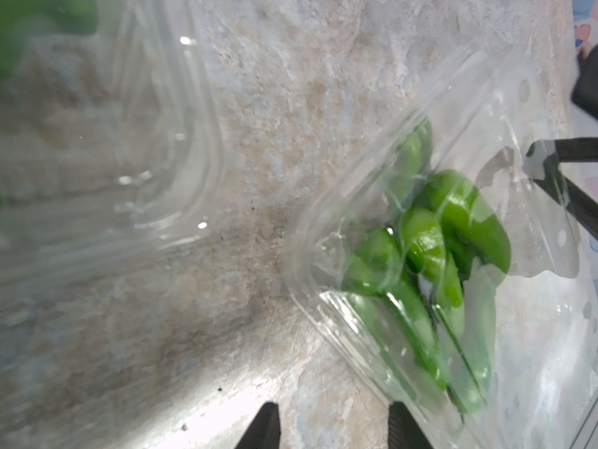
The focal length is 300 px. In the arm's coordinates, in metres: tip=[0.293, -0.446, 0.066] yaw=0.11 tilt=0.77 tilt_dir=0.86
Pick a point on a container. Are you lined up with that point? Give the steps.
Container: at (91, 137)
Going straight down, the gripper lands at: (274, 367)
Gap right in the image ~ -0.063 m
Gap up in the image ~ 0.081 m
Image right, in the arm's axes = (cos(yaw), sin(yaw)) = (cos(0.11), sin(0.11)) = (0.994, 0.110)
Image up, in the arm's axes = (-sin(yaw), cos(yaw)) = (-0.110, 0.994)
Move = gap right * image right + gap up * image up = -0.063 * (0.994, 0.110) + 0.081 * (-0.110, 0.994) = (-0.072, 0.074) m
Target = tip + move = (0.293, -0.446) + (-0.072, 0.074) = (0.221, -0.372) m
Distance to move = sqrt((-0.072)**2 + 0.074**2) = 0.103 m
Lined up (within 0.02 m)? 0.103 >= 0.02, so no
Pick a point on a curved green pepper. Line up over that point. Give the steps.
Curved green pepper: at (444, 202)
Going straight down, the gripper lands at: (274, 367)
Gap right in the image ~ 0.073 m
Gap up in the image ~ 0.069 m
Image right, in the arm's axes = (cos(yaw), sin(yaw)) = (cos(0.11), sin(0.11)) = (0.994, 0.110)
Image up, in the arm's axes = (-sin(yaw), cos(yaw)) = (-0.110, 0.994)
Move = gap right * image right + gap up * image up = 0.073 * (0.994, 0.110) + 0.069 * (-0.110, 0.994) = (0.065, 0.077) m
Target = tip + move = (0.293, -0.446) + (0.065, 0.077) = (0.358, -0.369) m
Distance to move = sqrt(0.065**2 + 0.077**2) = 0.101 m
Lined up already (within 0.02 m)? 0.101 >= 0.02, so no
